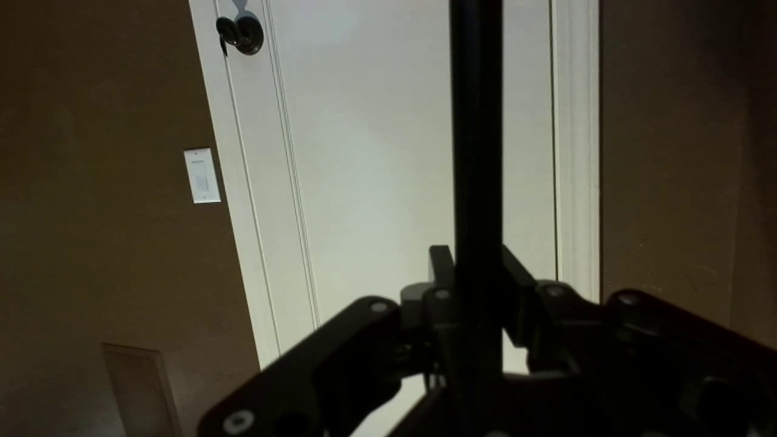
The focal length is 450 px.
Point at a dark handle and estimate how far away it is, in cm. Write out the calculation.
Pixel: (241, 32)
Edges: (220, 36), (263, 34)
Apparent size = √((263 − 220)² + (36 − 34)²) = 43 px
True size ≈ 7.9 cm
Depth = focal length × true size / apparent size = 450 × 7.9 / 43 = 82.7 cm
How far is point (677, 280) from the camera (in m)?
0.674
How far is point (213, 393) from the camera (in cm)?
112.4
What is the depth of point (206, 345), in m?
1.090
